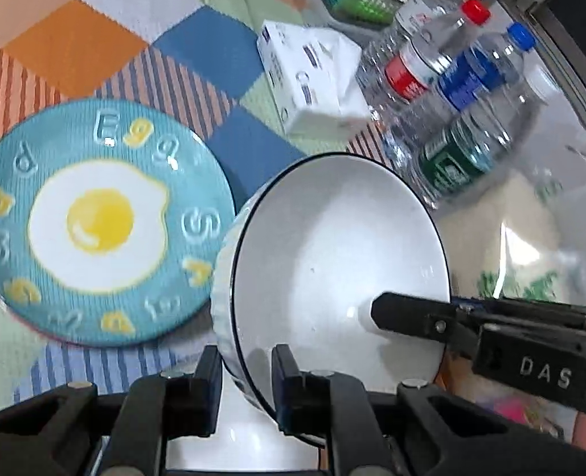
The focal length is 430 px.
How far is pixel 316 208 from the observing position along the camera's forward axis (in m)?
0.183

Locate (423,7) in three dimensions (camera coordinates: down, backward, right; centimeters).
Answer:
(-27.1, -43.4, 16.1)

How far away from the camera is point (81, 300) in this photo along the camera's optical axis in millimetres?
264

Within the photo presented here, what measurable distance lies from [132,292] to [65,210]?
0.081m

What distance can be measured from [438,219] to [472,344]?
307mm

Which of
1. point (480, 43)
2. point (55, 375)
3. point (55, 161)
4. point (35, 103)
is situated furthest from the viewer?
point (480, 43)

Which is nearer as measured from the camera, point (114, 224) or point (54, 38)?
point (114, 224)

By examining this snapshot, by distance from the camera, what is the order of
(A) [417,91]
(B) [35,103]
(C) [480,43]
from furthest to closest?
(A) [417,91] → (C) [480,43] → (B) [35,103]

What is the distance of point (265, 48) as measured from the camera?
17.78 inches

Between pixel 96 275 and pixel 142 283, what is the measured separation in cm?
3.4

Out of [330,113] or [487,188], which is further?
[330,113]

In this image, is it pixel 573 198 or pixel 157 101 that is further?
pixel 157 101

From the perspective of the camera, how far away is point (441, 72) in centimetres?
41.5

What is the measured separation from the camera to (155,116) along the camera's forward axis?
32.6cm

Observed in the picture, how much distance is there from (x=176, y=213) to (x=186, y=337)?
0.319 ft

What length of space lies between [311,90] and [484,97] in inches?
6.80

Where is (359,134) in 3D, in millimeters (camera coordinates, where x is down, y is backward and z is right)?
(-125, -501, 82)

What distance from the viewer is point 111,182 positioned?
0.310 meters

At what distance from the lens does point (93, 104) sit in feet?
0.995

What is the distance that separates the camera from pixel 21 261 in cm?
25.2

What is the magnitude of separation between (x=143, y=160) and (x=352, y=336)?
9.14 inches

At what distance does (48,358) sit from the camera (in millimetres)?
259

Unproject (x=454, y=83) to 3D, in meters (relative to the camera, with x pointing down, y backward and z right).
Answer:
(-0.156, -0.392, 0.167)
